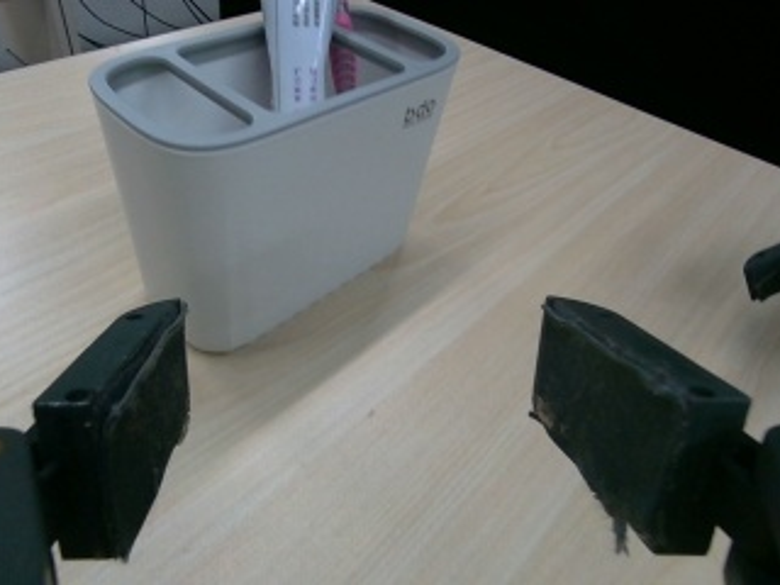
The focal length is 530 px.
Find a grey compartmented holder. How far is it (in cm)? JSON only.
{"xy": [276, 184], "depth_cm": 18.5}
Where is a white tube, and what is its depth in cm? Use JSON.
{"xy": [296, 47], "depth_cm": 21.7}
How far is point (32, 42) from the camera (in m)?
1.620
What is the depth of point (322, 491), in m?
0.205
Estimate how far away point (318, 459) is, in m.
0.214
